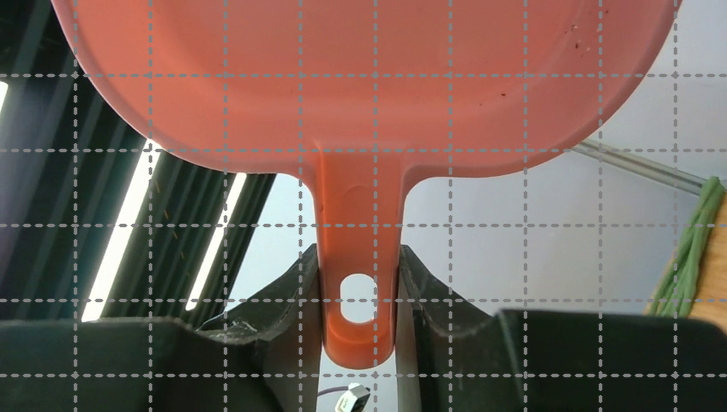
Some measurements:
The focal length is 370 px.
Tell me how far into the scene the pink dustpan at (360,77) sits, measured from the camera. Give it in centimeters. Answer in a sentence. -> Seen from the camera, the pink dustpan at (360,77) lies at a depth of 11.0 cm.
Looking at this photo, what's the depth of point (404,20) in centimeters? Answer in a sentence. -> Relative to the camera, point (404,20) sits at a depth of 10.4 cm.
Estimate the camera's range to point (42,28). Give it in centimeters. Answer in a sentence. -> Seen from the camera, point (42,28) lies at a depth of 182.8 cm.
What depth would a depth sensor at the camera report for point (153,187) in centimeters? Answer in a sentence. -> In camera coordinates, point (153,187) has a depth of 247.5 cm.
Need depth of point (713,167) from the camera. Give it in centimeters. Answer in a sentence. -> In camera coordinates, point (713,167) has a depth of 70.4 cm.
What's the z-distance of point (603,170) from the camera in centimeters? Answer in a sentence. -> The scene depth at point (603,170) is 84.5 cm.
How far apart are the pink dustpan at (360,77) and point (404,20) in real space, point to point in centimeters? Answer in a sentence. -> Between the pink dustpan at (360,77) and point (404,20), the distance is 2.0 cm.
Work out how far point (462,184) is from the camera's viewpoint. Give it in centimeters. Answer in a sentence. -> The range from the camera to point (462,184) is 93.4 cm.
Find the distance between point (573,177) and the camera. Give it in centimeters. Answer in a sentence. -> The camera sees point (573,177) at a depth of 86.2 cm.
